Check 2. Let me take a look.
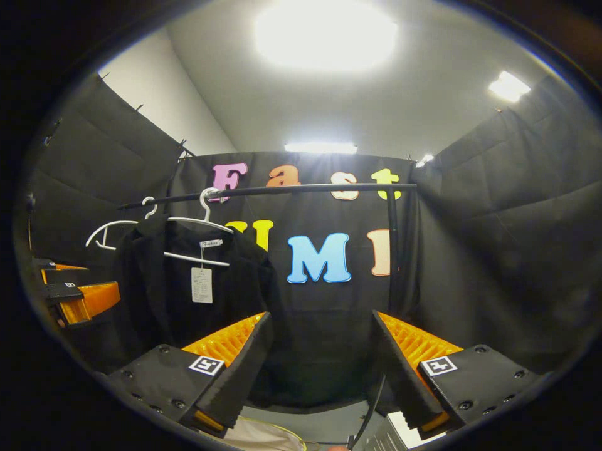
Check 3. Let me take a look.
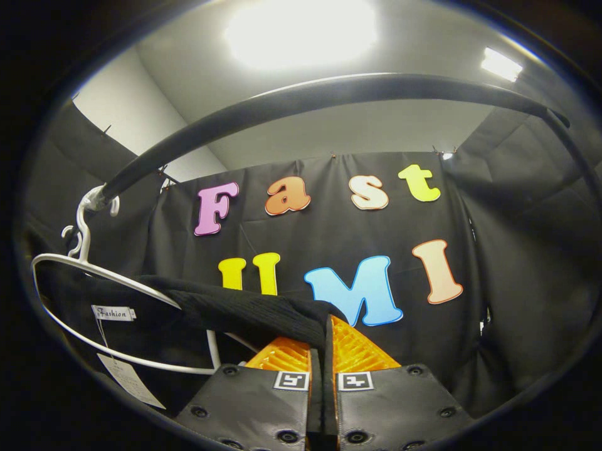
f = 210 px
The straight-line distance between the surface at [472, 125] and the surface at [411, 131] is 98cm.
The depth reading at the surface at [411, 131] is 203cm.
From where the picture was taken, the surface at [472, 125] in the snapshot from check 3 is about 161cm away.
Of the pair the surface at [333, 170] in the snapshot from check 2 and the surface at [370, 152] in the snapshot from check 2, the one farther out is the surface at [370, 152] in the snapshot from check 2.
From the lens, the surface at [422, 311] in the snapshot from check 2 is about 80cm away.
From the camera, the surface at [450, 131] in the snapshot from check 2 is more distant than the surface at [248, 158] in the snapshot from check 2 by 56cm.
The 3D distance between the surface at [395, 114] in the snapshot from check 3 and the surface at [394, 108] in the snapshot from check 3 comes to 10cm.
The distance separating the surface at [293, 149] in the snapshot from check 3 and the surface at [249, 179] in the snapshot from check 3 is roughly 164cm.
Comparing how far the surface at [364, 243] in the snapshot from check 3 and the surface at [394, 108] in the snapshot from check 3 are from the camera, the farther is the surface at [394, 108] in the snapshot from check 3.
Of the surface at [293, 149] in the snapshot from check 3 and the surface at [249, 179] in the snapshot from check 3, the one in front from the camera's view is the surface at [249, 179] in the snapshot from check 3.
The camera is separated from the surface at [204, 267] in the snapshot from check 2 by 42cm.
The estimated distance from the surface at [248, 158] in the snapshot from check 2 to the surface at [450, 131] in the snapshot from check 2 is 271cm.
